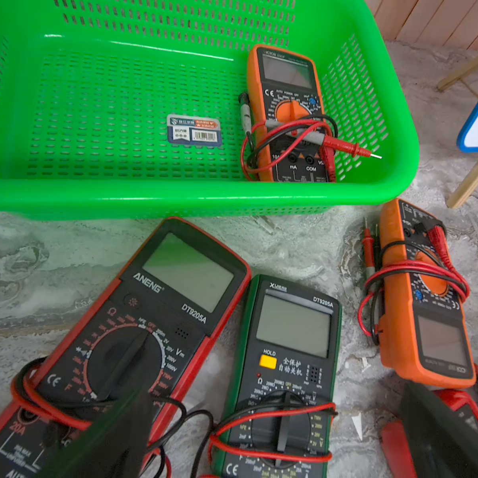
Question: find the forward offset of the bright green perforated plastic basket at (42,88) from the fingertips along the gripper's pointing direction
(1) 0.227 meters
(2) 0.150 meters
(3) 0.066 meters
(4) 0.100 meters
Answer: (1) 0.227 meters

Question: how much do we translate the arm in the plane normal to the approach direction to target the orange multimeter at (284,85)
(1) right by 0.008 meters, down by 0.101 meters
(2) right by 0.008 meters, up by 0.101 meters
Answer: (2) right by 0.008 meters, up by 0.101 meters

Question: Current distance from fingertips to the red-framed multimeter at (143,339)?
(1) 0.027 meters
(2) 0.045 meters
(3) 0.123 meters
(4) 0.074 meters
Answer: (3) 0.123 meters

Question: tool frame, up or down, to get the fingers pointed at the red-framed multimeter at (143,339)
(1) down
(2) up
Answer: (1) down

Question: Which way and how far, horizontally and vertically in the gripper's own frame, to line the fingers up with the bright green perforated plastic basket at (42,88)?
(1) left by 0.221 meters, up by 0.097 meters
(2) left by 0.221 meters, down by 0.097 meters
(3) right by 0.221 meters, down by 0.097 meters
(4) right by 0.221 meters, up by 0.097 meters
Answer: (1) left by 0.221 meters, up by 0.097 meters

